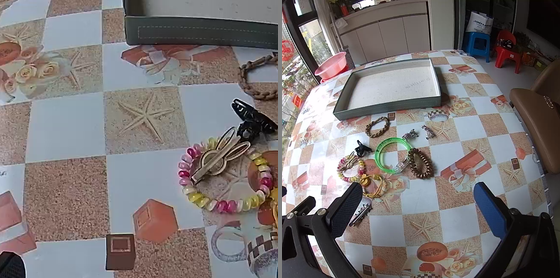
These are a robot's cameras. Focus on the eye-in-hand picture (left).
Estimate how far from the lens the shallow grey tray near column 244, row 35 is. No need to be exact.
Somewhere near 0.28 m.

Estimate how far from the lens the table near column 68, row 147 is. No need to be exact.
Somewhere near 0.24 m.

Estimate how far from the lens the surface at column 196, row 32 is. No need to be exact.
Somewhere near 0.28 m.

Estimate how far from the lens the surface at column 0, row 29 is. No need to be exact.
Somewhere near 0.32 m.

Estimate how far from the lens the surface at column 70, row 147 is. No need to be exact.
Somewhere near 0.24 m.

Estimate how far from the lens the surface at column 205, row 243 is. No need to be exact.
Somewhere near 0.20 m.

